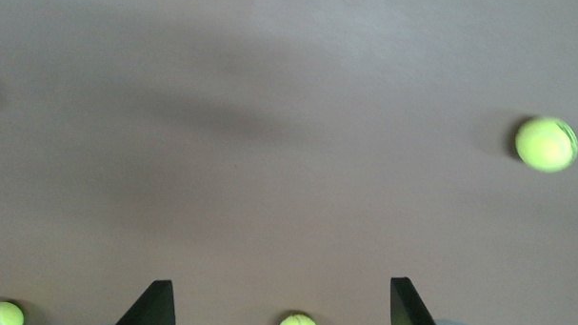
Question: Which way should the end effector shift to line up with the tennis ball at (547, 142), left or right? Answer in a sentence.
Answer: To line up with the tennis ball at (547, 142), the gripper must shift right.

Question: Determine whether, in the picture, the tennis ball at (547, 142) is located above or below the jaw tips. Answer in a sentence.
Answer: The tennis ball at (547, 142) appears above the jaw tips in the picture.

